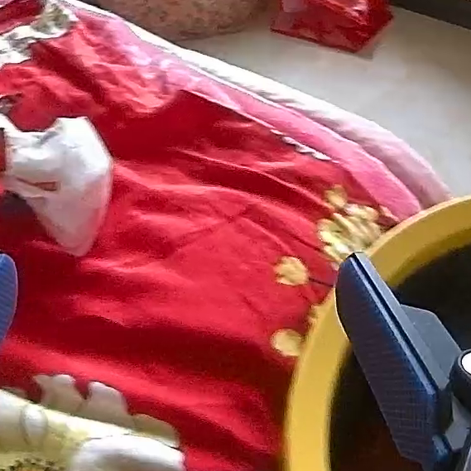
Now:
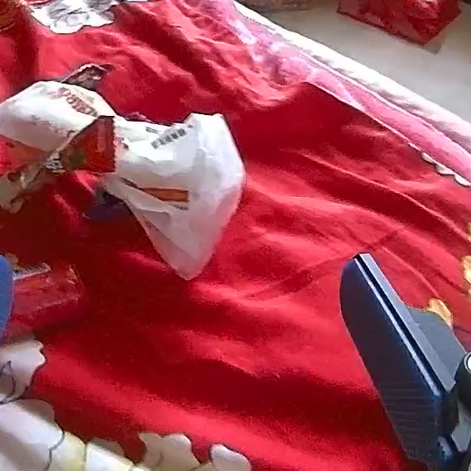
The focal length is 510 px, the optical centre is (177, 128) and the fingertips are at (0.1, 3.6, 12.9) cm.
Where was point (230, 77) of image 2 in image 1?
[119, 92]
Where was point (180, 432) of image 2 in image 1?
[65, 373]
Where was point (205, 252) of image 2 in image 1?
[87, 232]
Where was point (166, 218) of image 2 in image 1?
[43, 202]
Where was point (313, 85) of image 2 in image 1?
[189, 92]
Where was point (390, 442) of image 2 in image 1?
[250, 379]
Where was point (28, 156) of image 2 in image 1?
out of view
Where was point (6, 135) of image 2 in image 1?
out of view
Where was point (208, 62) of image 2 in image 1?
[101, 82]
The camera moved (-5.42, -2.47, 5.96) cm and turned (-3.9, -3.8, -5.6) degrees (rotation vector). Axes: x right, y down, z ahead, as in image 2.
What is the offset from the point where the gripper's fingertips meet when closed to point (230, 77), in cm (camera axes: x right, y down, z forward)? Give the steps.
Same point in image 1: (119, 92)
Lens distortion: small
Corrected for the turn = (119, 92) rotated by (3.9, 3.8, 5.6) degrees = (158, 53)
Shift in x = 158 - 230 = -72 px
Pixels from centre = 158 - 177 = -19 px
Depth = (focal length · move right - pixels from centre · move ahead) / shift = (510 · (-5.42) - (-19) · 5.96) / (-72) = (-2764.2 - (-113.24)) / (-72) = -2650.96 / (-72) = 36.8 cm
Right of the camera = (x - centre x) · depth / focal length = (230 - 177) · 36.8 / 510 = 3.8 cm
Down from the camera = (y - centre y) · depth / focal length = (77 - 128) · 36.8 / 510 = -3.7 cm
Offset = (right, down, depth) - fingertips = (3.8, -3.7, 36.8) - (0.1, 3.6, 12.9) = (3.7, -7.3, 23.9) cm
Would closing now pinch that exact spot? no
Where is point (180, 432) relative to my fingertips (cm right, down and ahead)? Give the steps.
Same point in image 1: (65, 373)
Lens distortion: too large to triangulate
Estimated depth ≈ 18.9 cm
Right of the camera ≈ 0.2 cm
Down from the camera ≈ 12.9 cm
Offset = (right, down, depth) - fingertips = (0.2, 12.9, 18.9) - (0.1, 3.6, 12.9) = (0.1, 9.3, 6.0) cm
Would closing now pinch that exact spot? no
